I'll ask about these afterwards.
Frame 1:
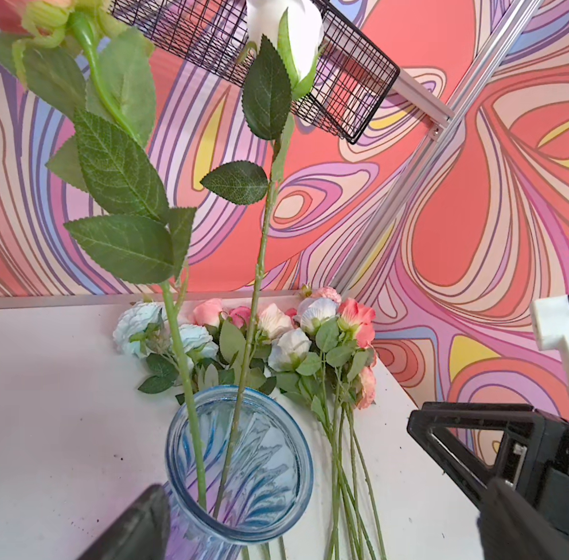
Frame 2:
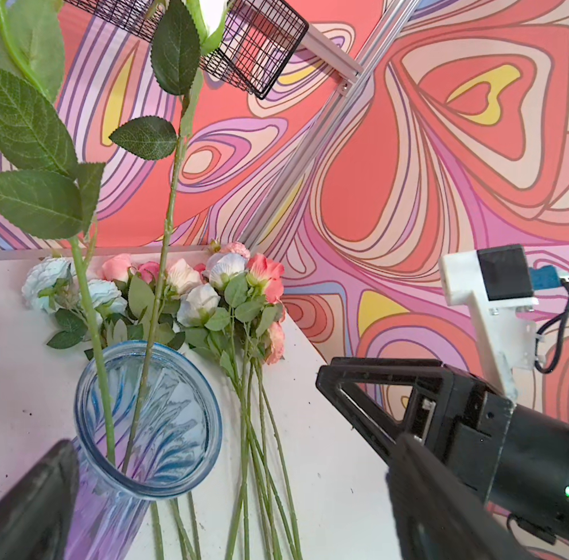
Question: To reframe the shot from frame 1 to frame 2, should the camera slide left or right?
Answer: right

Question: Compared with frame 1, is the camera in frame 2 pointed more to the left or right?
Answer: right

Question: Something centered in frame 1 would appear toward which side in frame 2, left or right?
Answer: left

